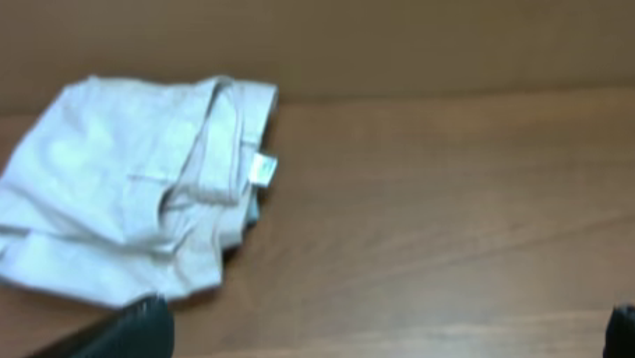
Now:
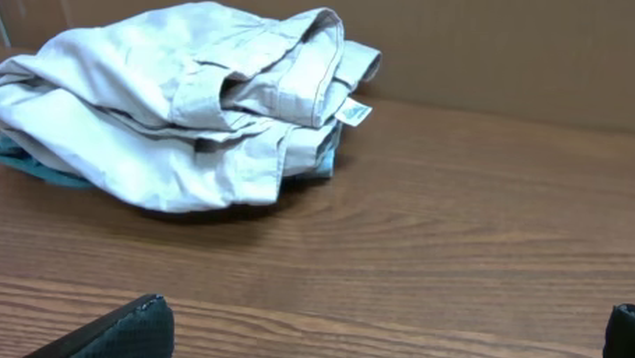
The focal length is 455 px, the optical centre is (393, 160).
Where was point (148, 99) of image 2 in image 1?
[104, 232]
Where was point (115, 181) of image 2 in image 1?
[105, 295]
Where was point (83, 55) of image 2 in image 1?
[35, 198]
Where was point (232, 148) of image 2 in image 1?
[180, 249]
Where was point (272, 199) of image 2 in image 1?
[218, 279]
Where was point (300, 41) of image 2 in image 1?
[205, 119]
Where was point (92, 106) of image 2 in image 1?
[61, 238]
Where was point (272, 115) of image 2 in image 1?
[200, 200]
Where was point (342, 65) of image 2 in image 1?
[245, 126]
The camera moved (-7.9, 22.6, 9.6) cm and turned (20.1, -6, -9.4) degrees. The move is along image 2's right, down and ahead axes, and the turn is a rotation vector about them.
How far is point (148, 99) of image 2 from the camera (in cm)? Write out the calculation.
Same point in image 1: (104, 232)
Lens distortion: small
Without the rotation = (104, 232) rotated by (-20.1, 6, 9.4) degrees = (120, 352)
Shift in y = 352 − 99 = 253 px
Pixels from centre = 352 − 160 = 192 px
Depth = (focal length × move down − pixels from centre × move ahead) / shift = (455 × 22.6 − 192 × 9.6) / 253 = (10283 − 1843.2) / 253 = 8439.8 / 253 = 33.4 cm
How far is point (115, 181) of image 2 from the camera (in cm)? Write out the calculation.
Same point in image 1: (105, 295)
Lens distortion: small
Without the rotation = (105, 295) rotated by (-20.1, 6, 9.4) degrees = (95, 425)
Shift in y = 425 − 181 = 244 px
Pixels from centre = 425 − 160 = 265 px
Depth = (focal length × move down − pixels from centre × move ahead) / shift = (455 × 22.6 − 265 × 9.6) / 244 = (10283 − 2544) / 244 = 7739 / 244 = 31.7 cm
